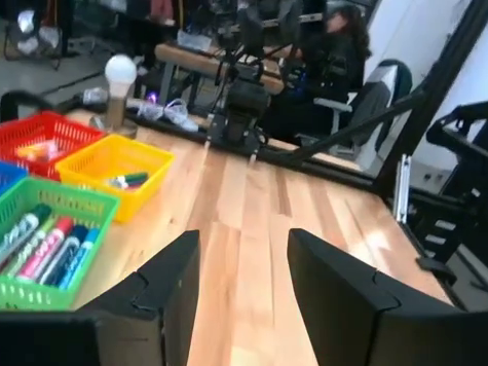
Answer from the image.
Would you say the markers at pixel column 41, row 247 is less than 40 centimeters from the gripper's fingertips?
Answer: Yes
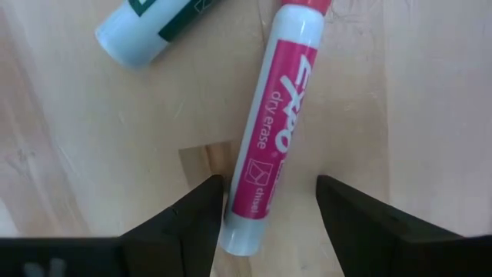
Would you say the pink marker at pixel column 276, row 131 is less than 7.5 centimeters from the gripper's fingertips?
Answer: Yes
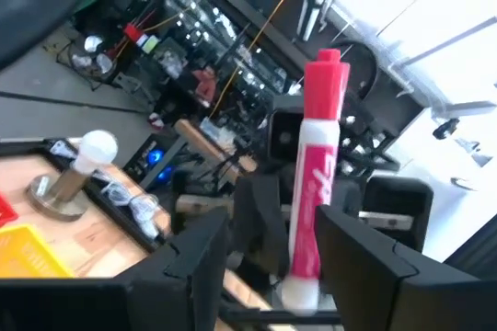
Would you say the red cap at pixel column 327, row 87 is less than 3 centimeters from the gripper's fingertips?
Answer: No
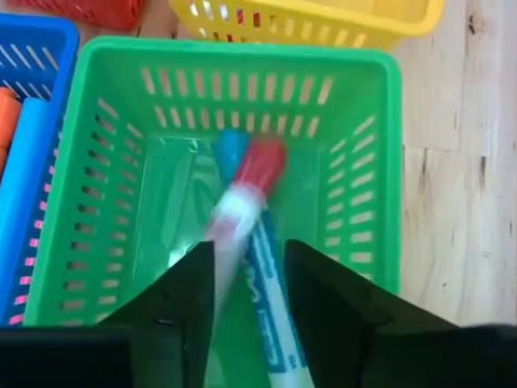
Would you say the marker at pixel column 246, row 205 is less than 2 centimeters from the gripper's fingertips?
Answer: No
